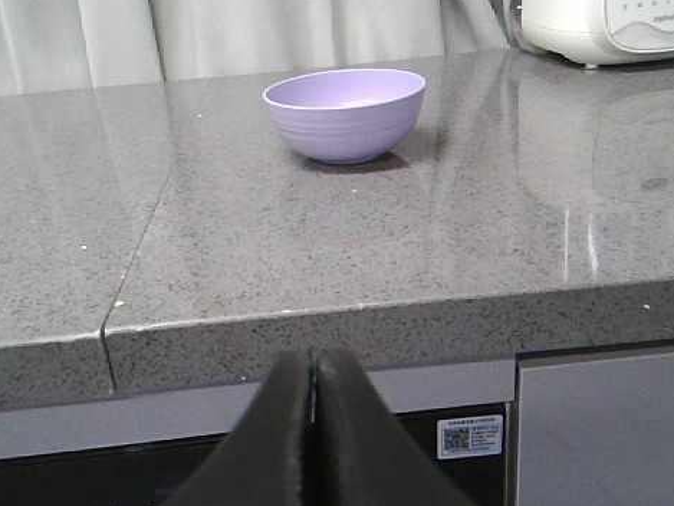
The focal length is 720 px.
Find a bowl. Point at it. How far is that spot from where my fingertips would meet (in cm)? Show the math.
Where the fingertips would meet: pixel (315, 404), depth ≈ 12.0 cm
Bowl: pixel (337, 117), depth ≈ 52.9 cm
Forward = object depth - fingertip depth = 52.9 - 12.0 = 40.9 cm
Right of the fingertips ≈ 1.6 cm
Down from the fingertips ≈ -11.0 cm
Distance = sqrt(forward^2 + right^2 + down^2) = sqrt(40.9^2 + 1.6^2 + (-11.0)^2) = 42.4 cm
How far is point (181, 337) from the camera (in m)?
0.378
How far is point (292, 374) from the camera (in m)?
0.107
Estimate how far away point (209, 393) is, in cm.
41.0
